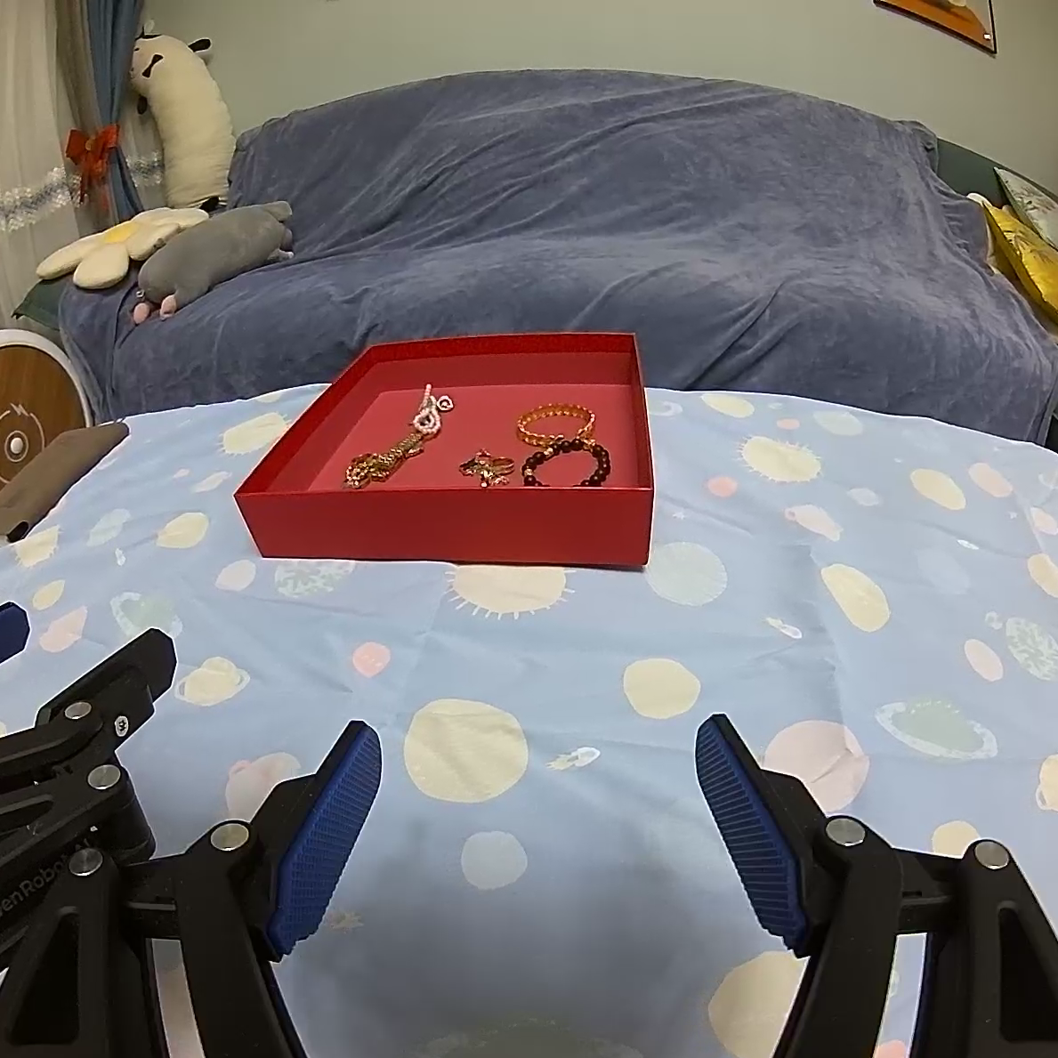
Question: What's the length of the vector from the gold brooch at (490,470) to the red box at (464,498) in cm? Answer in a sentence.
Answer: The straight-line distance between the gold brooch at (490,470) and the red box at (464,498) is 10.1 cm.

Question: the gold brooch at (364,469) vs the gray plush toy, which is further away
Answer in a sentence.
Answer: Comparing the gold brooch at (364,469) with the gray plush toy, the object at greater depth is the gray plush toy.

